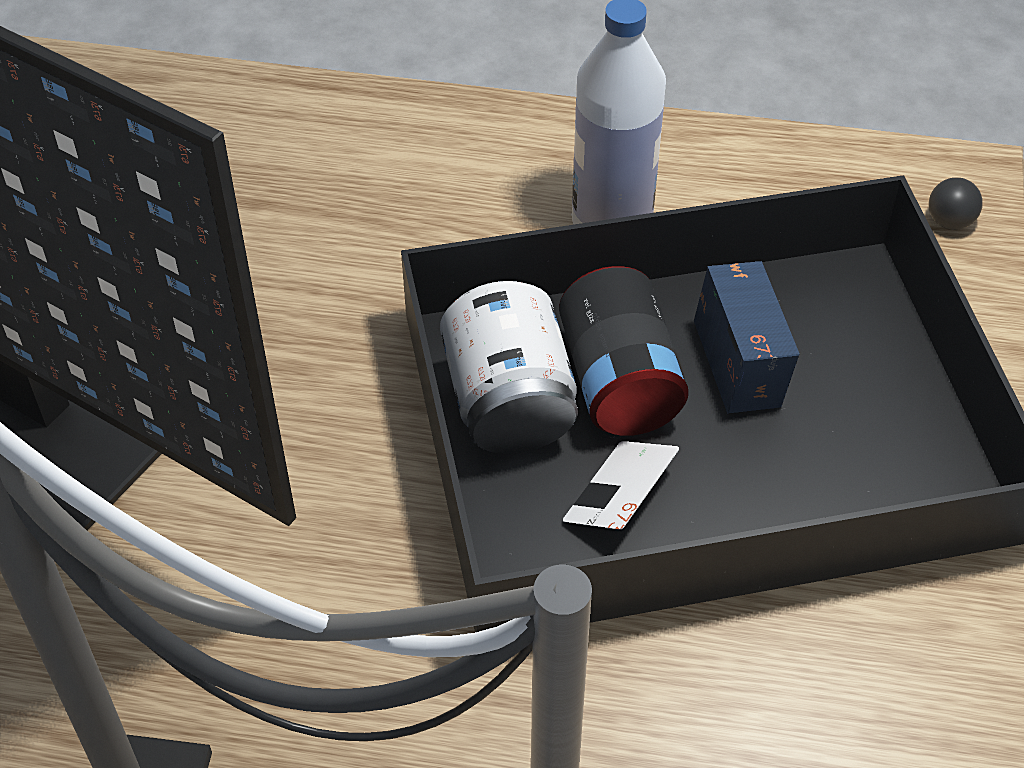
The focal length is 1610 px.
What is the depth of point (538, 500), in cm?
116.4
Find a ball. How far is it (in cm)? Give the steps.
Location: (955, 203)
Edges: (929, 203), (982, 203)
Apparent span = 982 - 929 = 53 px
Physical span ≈ 4.2 cm
Depth = focal length · physical span / apparent span = 1610 · 4.2 / 53 = 127.6 cm
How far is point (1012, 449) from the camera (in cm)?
114.1
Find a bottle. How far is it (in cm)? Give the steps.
Location: (618, 120)
Edges: (576, 111), (662, 115)
Apparent span = √((662 - 576)² + (115 - 111)²) = 86 px
Physical span ≈ 6.6 cm
Depth = focal length · physical span / apparent span = 1610 · 6.6 / 86 = 123.6 cm
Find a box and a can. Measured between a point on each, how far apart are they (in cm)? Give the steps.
Box: pixel (745, 337), depth ≈ 117.4 cm
Can: pixel (622, 351), depth ≈ 115.6 cm
Offset across the image ≈ 9.1 cm
Depth offset = 117.4 - 115.6 = 1.8 cm
Distance = √(offset across the image² + depth offset²) = √(9.1² + 1.8²) = 9.3 cm
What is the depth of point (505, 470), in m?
1.18
